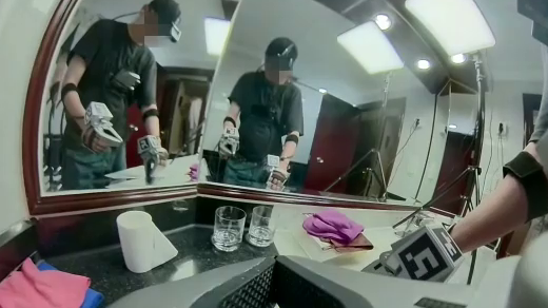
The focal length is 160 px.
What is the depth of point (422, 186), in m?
1.168
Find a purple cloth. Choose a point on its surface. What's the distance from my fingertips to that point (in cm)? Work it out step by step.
Where the fingertips would meet: pixel (285, 249), depth ≈ 11.0 cm
Purple cloth: pixel (326, 225), depth ≈ 43.6 cm
Ahead = object depth − fingertip depth = 43.6 − 11.0 = 32.6 cm
Right of the fingertips ≈ 14.1 cm
Down from the fingertips ≈ 8.8 cm
Total distance = √(ahead² + right² + down²) = √(32.6² + 14.1² + 8.8²) = 36.6 cm
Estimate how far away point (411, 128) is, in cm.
130.0
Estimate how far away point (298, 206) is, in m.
0.523
